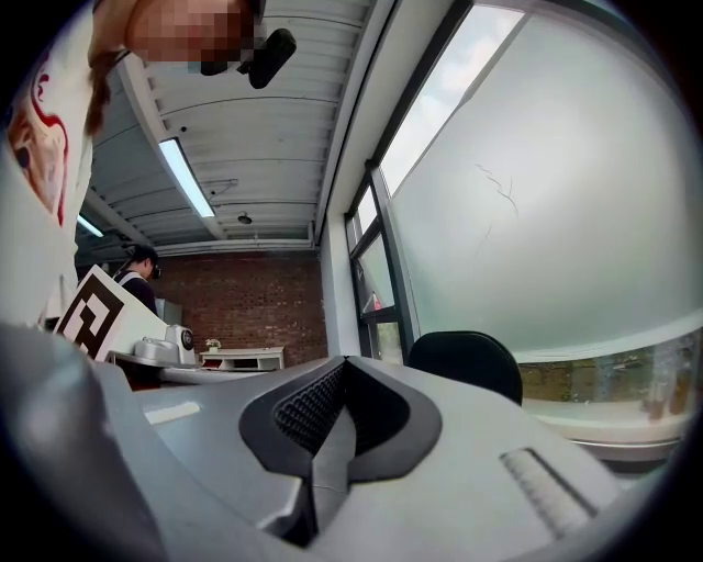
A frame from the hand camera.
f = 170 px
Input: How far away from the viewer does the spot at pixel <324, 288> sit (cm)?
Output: 266.3 cm
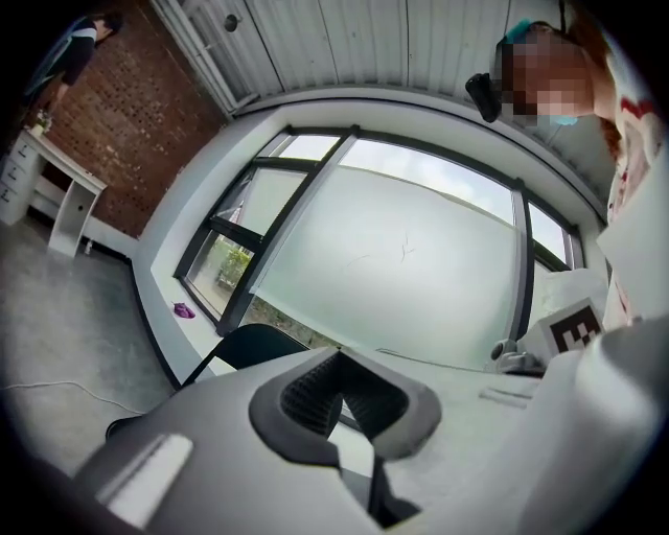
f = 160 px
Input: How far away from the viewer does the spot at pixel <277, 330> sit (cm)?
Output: 48.3 cm
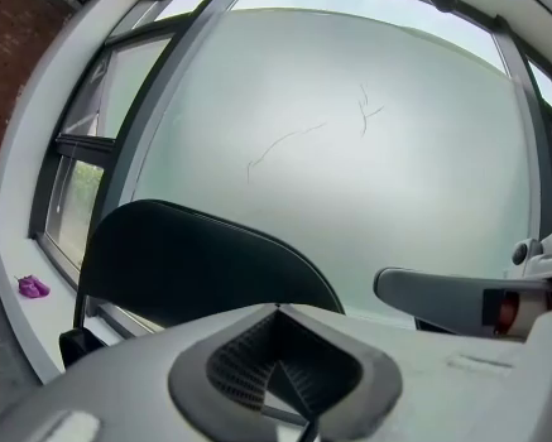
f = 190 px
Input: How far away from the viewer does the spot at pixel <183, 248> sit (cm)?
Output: 22.9 cm
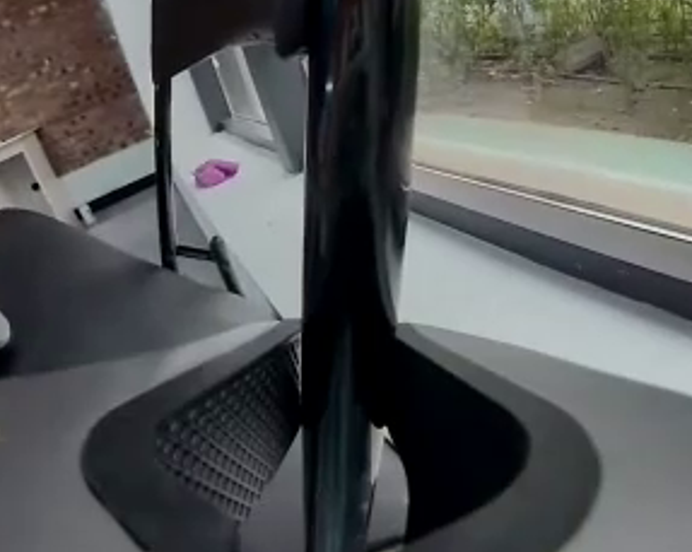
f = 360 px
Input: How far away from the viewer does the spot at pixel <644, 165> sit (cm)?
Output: 34.8 cm
